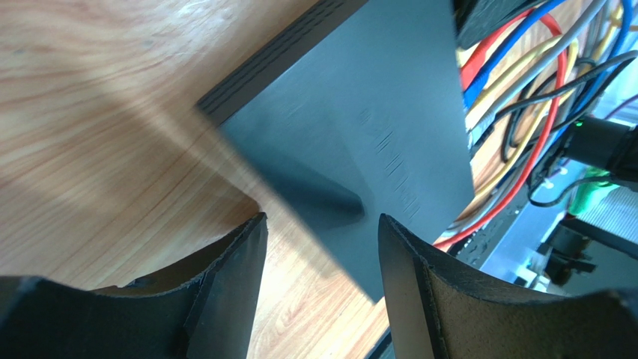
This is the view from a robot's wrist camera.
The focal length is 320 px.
> Give me the depth of point <147, 340>.
The depth is 55 millimeters.
> Give me the depth of point <273, 123>.
The depth is 104 millimeters.
> Give me the depth of point <439, 300>.
The depth is 72 millimeters.
> Give me the depth of point <319, 40>.
The depth is 101 millimeters.
> Give me the depth of point <400, 207>.
The depth is 168 millimeters.
> Give me the depth of point <537, 250>.
The depth is 822 millimeters.
> depth of point <144, 190>
About 111 millimeters.
